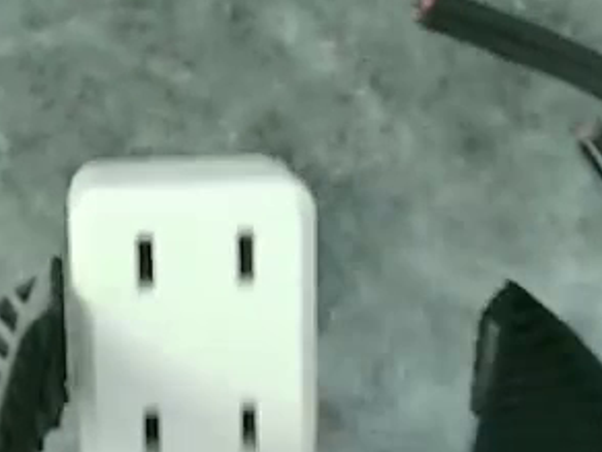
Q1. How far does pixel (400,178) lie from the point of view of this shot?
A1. 12.6 cm

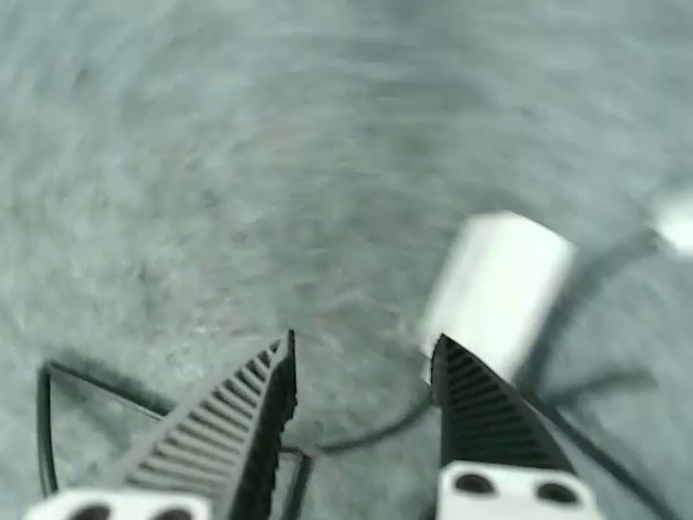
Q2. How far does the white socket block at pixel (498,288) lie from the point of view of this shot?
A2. 14.8 cm

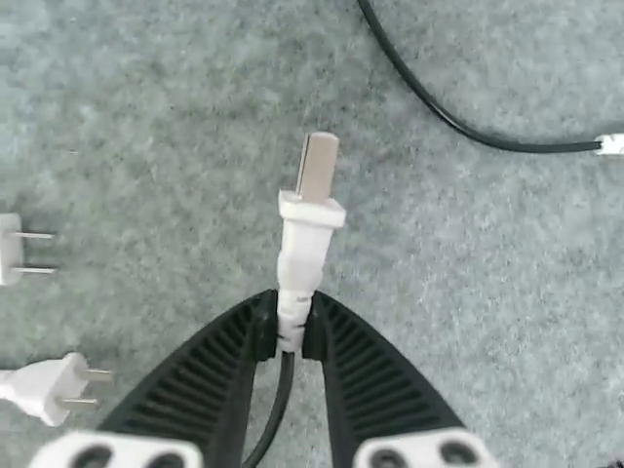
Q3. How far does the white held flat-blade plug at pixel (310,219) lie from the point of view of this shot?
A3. 11.1 cm

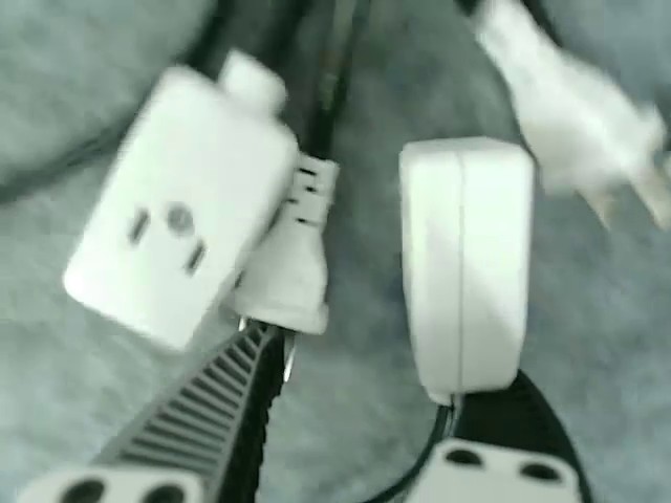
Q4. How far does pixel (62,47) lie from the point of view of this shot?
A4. 9.5 cm

